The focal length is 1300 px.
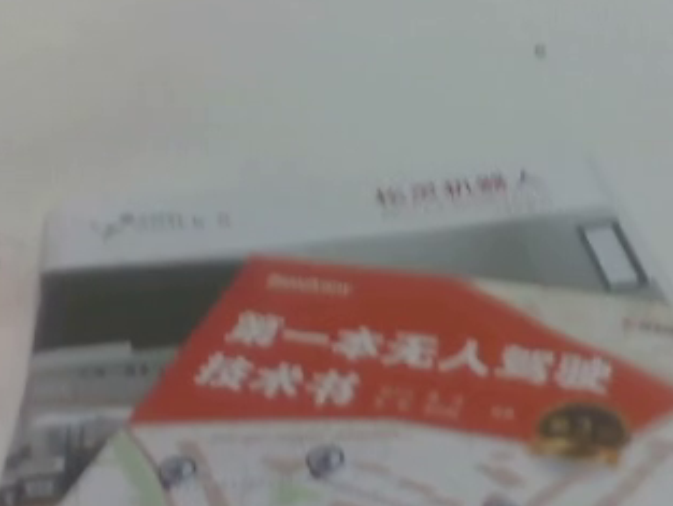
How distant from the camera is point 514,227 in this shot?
490 millimetres

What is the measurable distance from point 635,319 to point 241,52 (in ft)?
0.99

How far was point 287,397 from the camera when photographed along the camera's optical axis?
0.40 m

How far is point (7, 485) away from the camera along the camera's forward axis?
384mm

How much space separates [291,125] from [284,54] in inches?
3.18

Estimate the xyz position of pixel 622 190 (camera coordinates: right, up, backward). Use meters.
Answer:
(0.112, 0.024, -0.509)

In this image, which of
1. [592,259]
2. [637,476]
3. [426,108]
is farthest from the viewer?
[426,108]

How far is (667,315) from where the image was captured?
419 millimetres

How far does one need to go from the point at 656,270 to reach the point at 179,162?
21.0cm

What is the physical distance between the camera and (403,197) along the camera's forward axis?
20.32 inches

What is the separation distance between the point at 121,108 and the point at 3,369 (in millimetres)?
199

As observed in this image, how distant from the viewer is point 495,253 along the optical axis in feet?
1.56

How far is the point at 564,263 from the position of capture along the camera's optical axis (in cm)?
46.6

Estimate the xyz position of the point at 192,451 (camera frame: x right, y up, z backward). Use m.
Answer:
(-0.042, -0.058, -0.381)

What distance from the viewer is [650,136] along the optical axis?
54.7 centimetres

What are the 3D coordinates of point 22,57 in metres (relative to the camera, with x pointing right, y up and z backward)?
(-0.158, 0.099, -0.667)

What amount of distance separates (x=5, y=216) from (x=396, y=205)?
0.16 metres

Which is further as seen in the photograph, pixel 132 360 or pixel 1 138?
pixel 1 138

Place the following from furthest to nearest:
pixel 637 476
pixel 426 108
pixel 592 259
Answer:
pixel 426 108
pixel 592 259
pixel 637 476

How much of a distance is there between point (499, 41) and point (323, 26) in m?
0.09

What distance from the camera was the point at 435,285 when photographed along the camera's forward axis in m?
0.45

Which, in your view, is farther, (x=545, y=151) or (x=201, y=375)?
(x=545, y=151)

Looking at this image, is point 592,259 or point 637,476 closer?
point 637,476
